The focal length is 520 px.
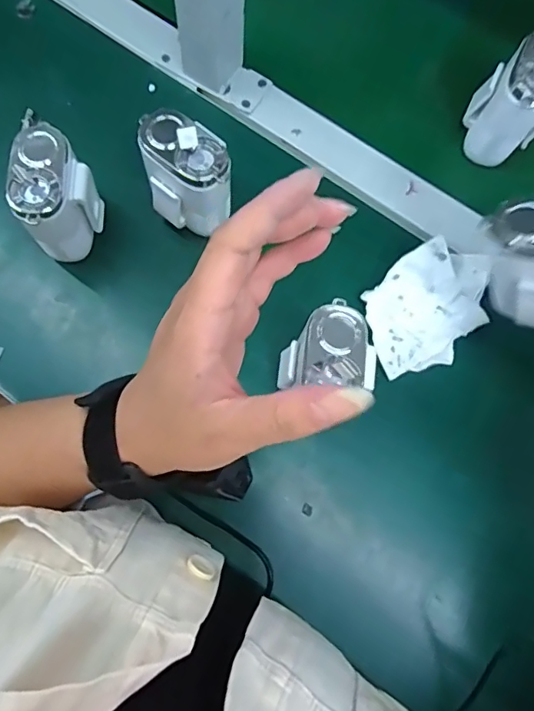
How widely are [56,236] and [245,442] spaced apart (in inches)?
8.98

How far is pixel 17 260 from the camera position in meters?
0.398

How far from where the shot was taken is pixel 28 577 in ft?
0.716

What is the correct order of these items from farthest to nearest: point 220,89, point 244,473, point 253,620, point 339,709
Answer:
point 220,89 → point 244,473 → point 253,620 → point 339,709

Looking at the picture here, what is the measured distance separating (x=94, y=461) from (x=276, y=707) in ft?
0.440

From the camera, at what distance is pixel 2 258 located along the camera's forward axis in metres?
0.399

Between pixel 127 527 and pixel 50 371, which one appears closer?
pixel 127 527

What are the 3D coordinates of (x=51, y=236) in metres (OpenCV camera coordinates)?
(-0.148, -0.082, 0.343)

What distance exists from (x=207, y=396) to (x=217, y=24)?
0.317 meters

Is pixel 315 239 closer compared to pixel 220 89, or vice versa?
pixel 315 239

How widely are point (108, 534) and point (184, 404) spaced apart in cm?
9.1

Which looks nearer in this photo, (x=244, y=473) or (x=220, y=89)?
(x=244, y=473)

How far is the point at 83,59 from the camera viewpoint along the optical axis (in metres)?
0.666

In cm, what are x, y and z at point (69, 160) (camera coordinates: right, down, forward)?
(-13.4, -13.3, 34.0)

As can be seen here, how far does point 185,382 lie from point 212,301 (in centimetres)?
3.5

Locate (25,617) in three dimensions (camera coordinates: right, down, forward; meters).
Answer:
(-0.098, 0.106, 0.206)

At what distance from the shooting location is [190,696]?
8.17 inches

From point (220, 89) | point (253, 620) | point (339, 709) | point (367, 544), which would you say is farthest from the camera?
point (220, 89)

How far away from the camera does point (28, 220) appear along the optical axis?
12.74 inches

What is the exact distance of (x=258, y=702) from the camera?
0.218 meters

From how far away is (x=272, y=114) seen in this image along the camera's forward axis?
1.438 feet

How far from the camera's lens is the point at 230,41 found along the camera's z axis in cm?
40.6

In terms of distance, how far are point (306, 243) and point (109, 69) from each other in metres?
0.628
